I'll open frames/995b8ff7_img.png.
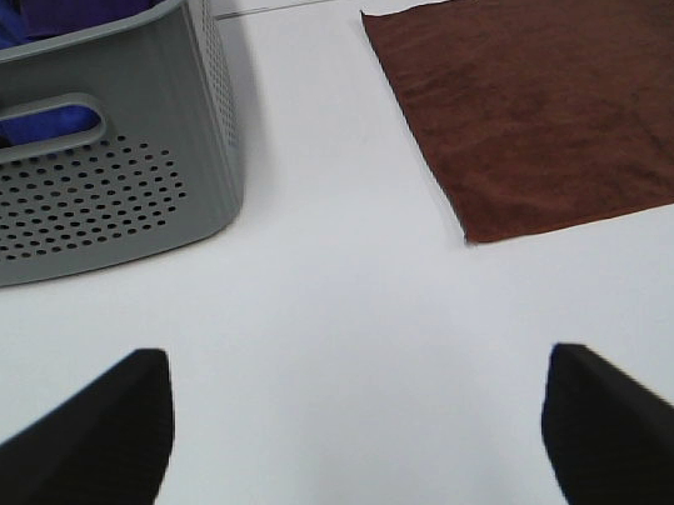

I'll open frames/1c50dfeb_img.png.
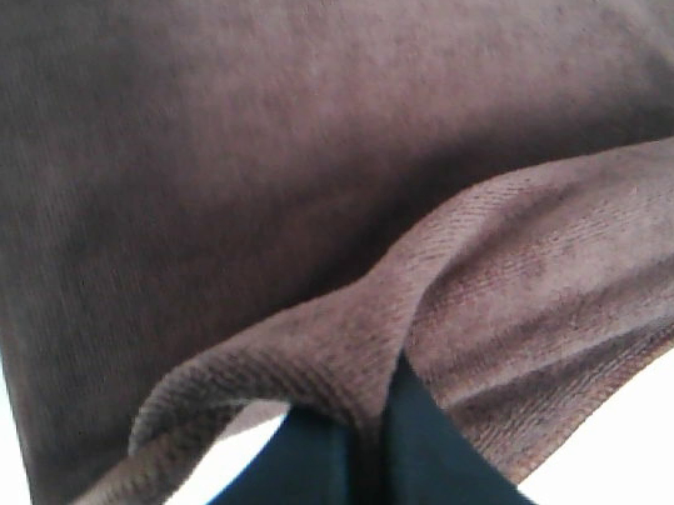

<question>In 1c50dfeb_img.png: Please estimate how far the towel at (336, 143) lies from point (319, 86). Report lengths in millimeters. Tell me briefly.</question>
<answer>About 19mm apart.</answer>
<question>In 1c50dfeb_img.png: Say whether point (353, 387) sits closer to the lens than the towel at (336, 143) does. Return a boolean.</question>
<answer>True</answer>
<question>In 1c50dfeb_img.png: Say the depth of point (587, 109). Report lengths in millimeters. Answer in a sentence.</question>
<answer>I'd estimate 262mm.</answer>
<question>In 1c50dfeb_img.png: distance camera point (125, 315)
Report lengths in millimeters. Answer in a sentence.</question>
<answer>It's about 182mm away.</answer>
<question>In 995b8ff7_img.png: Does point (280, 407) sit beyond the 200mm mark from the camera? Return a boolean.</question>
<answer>True</answer>
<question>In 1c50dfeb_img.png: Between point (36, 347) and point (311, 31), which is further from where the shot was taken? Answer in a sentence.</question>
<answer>Point (311, 31) is further.</answer>
